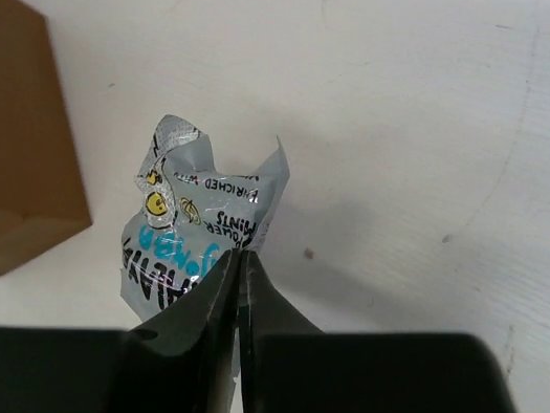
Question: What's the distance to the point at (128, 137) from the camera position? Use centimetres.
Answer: 30.8 centimetres.

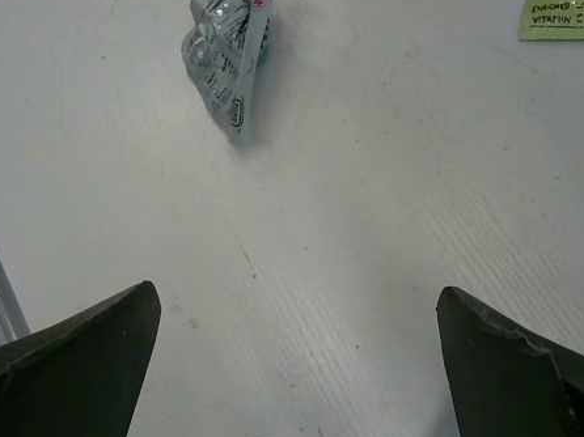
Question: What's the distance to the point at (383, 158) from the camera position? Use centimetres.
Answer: 29.1 centimetres.

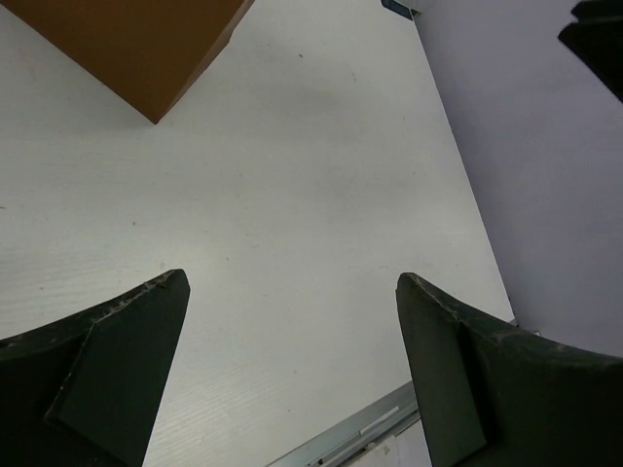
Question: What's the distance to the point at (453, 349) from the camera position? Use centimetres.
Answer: 9.2 centimetres.

